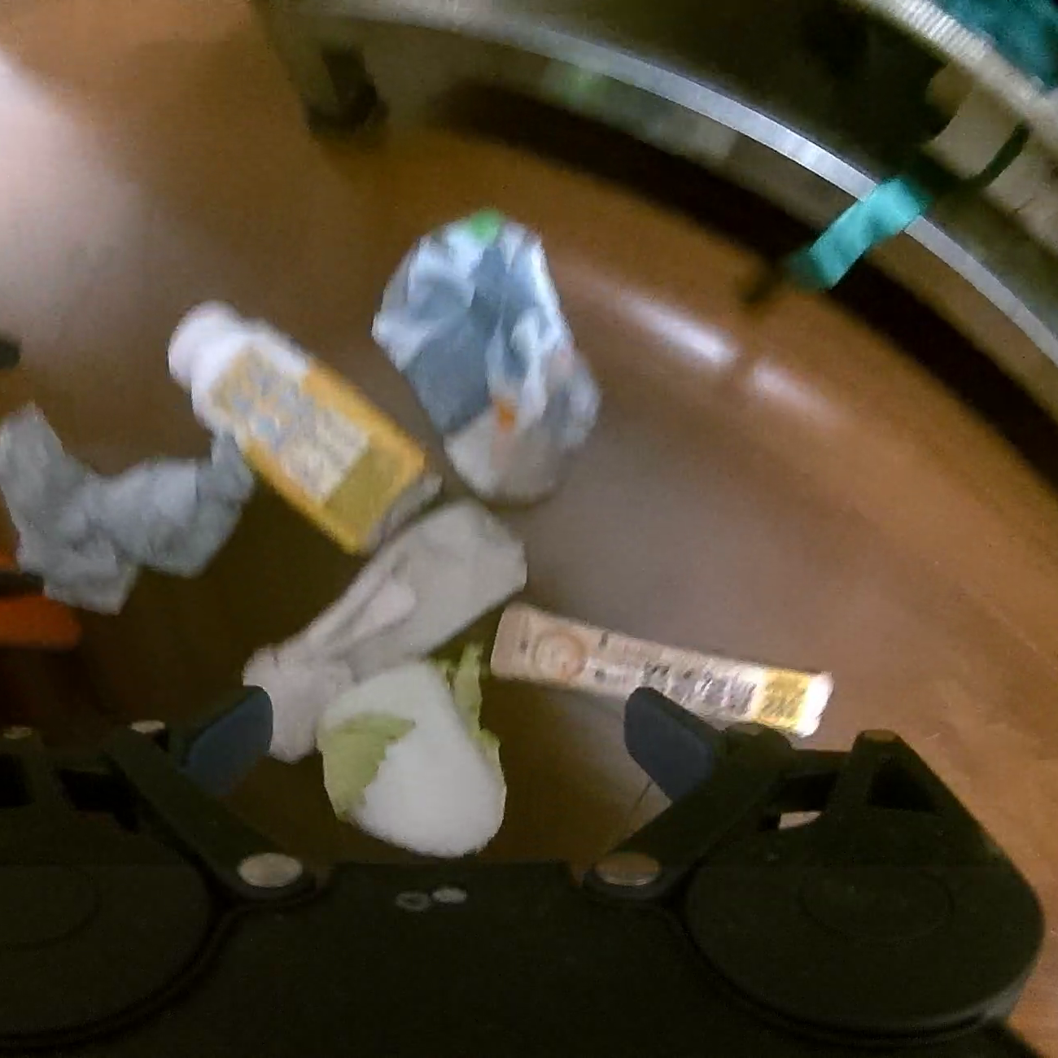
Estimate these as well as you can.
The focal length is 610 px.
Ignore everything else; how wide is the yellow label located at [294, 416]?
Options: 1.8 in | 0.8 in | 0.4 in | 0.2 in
1.8 in

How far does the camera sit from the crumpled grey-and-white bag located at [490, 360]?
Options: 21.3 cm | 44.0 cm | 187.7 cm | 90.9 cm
21.3 cm

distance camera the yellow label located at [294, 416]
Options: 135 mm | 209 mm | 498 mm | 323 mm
209 mm

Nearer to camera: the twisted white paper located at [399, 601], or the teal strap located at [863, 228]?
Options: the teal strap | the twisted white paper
the teal strap

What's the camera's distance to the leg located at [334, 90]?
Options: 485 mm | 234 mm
234 mm

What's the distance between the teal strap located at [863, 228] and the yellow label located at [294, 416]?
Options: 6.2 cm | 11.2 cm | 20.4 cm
20.4 cm

